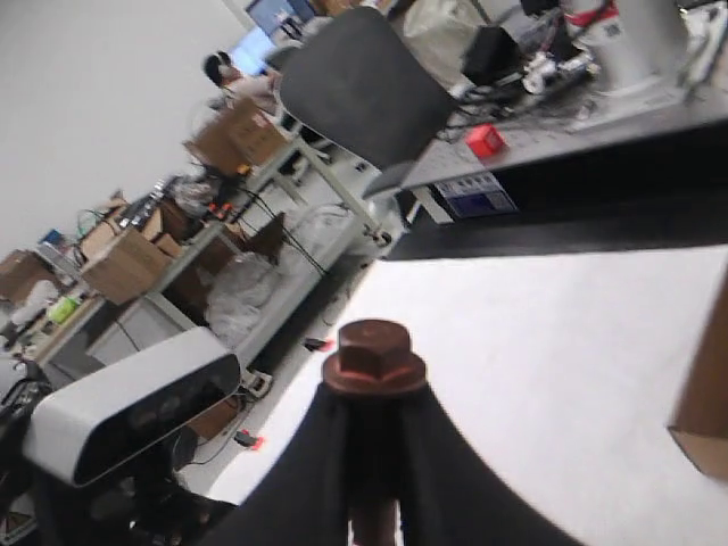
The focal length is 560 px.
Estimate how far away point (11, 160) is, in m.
2.24
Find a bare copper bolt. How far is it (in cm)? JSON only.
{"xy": [375, 361], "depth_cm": 9.8}
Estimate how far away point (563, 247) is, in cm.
41.7
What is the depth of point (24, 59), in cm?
221.8
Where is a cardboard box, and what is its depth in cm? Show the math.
Pixel: (21, 267)
Edges: (11, 253), (30, 291)
Size in pixels = √((30 − 11)² + (291 − 253)²) = 42 px
True size ≈ 16.8 cm
Distance = focal length × true size / size in pixels = 560 × 16.8 / 42 = 224.0 cm
